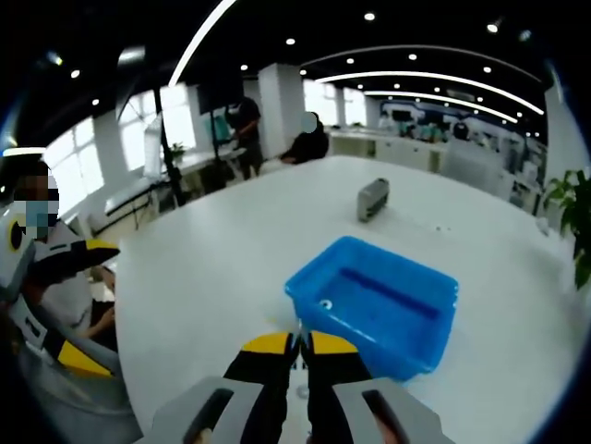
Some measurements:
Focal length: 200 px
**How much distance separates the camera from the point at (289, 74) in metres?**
2.57 m

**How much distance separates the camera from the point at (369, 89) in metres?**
4.21 m

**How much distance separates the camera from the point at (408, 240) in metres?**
0.33 m

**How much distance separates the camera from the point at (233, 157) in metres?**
1.82 m

